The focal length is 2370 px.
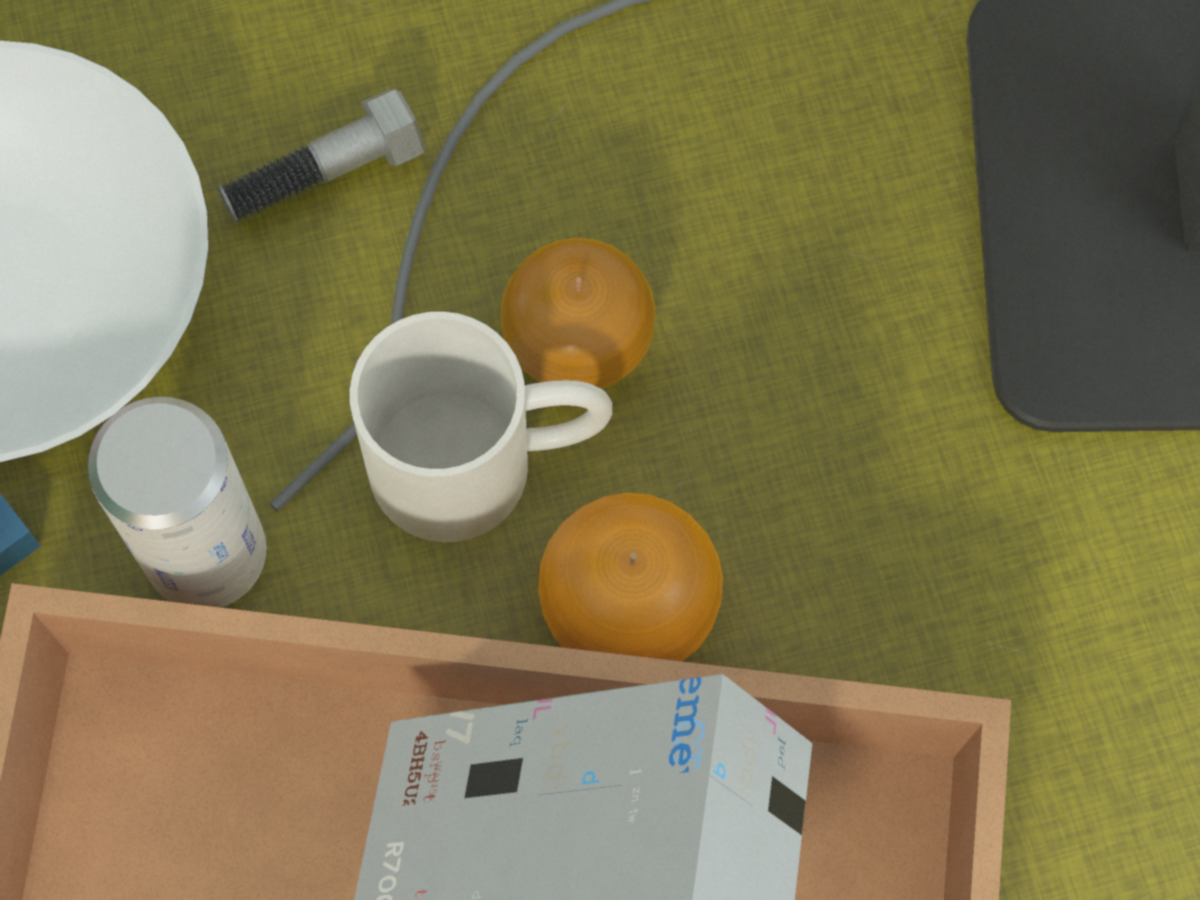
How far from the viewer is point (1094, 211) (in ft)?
3.523

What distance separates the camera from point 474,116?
1.091m

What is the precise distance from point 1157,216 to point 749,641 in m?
0.272

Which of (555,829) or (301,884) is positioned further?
(301,884)

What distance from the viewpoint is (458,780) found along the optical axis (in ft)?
2.923

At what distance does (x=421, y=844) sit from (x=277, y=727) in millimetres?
139

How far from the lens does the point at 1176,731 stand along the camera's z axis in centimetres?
101.1

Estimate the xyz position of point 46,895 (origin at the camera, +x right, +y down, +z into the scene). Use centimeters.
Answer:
(-22.9, 18.4, 97.9)

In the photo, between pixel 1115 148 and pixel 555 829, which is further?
pixel 1115 148

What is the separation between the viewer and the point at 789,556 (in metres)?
1.032

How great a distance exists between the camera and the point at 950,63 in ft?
3.632

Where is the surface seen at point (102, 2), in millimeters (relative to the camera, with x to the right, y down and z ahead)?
(-233, -210, 1110)

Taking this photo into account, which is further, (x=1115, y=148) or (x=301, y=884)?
(x=1115, y=148)

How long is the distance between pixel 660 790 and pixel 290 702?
0.759 ft

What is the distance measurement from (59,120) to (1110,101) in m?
0.479

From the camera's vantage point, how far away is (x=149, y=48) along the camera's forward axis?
43.42 inches

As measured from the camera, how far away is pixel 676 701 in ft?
2.781
